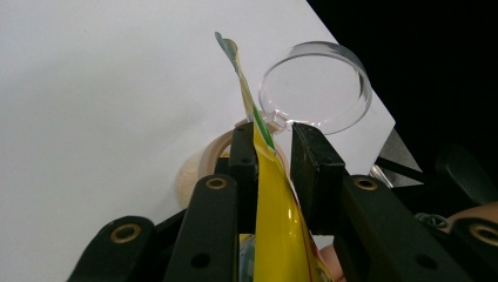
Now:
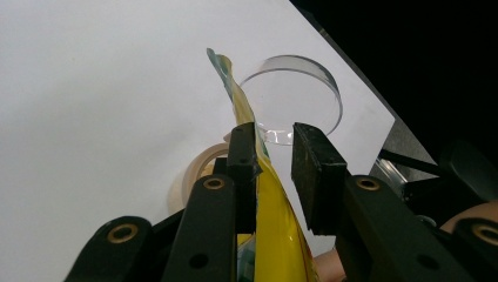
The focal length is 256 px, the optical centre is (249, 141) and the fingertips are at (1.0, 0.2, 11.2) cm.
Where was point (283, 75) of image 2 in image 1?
[312, 62]
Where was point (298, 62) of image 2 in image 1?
[333, 49]
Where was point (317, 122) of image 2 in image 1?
[340, 113]
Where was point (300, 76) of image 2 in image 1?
[332, 64]
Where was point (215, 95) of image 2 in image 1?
[227, 80]
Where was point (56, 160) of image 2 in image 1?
[62, 136]
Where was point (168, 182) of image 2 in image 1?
[177, 166]
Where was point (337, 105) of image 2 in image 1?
[363, 97]
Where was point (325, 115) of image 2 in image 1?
[350, 107]
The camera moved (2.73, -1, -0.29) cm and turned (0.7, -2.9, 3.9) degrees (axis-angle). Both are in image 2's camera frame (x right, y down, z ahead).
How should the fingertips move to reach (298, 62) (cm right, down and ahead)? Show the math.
Match in image 1: (333, 49)
Lens distortion: small
Corrected for the turn = (333, 49) rotated by (-0.7, 2.9, -3.9) degrees = (341, 45)
Shift in x = 341 - 298 = 43 px
Pixels from centre = 341 - 249 = 92 px
Depth = (focal length × move right - pixels from centre × move ahead) / shift = (256 × 2.73 - 92 × (-0.29)) / 43 = (698.88 - (-26.68)) / 43 = 725.56 / 43 = 16.9 cm
Right of the camera = (x - centre x) × depth / focal length = (298 - 249) × 16.9 / 256 = 3.2 cm
Down from the camera = (y - centre y) × depth / focal length = (62 - 141) × 16.9 / 256 = -5.2 cm
Offset = (right, down, depth) - fingertips = (3.2, -5.2, 16.9) - (1.0, 0.2, 11.2) = (2.2, -5.4, 5.7) cm
If I closed now, would that point be between the fingertips? no
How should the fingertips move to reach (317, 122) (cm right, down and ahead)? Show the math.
Match in image 1: (340, 113)
Lens distortion: small
Corrected for the turn = (340, 113) rotated by (-0.7, 2.9, -3.9) degrees = (353, 109)
Shift in x = 353 - 317 = 36 px
Pixels from centre = 353 - 249 = 104 px
Depth = (focal length × move right - pixels from centre × move ahead) / shift = (256 × 2.73 - 104 × (-0.29)) / 36 = (698.88 - (-30.16)) / 36 = 729.04 / 36 = 20.3 cm
Right of the camera = (x - centre x) × depth / focal length = (317 - 249) × 20.3 / 256 = 5.4 cm
Down from the camera = (y - centre y) × depth / focal length = (122 - 141) × 20.3 / 256 = -1.5 cm
Offset = (right, down, depth) - fingertips = (5.4, -1.5, 20.3) - (1.0, 0.2, 11.2) = (4.4, -1.7, 9.1) cm
If I closed now, would that point be between the fingertips? no
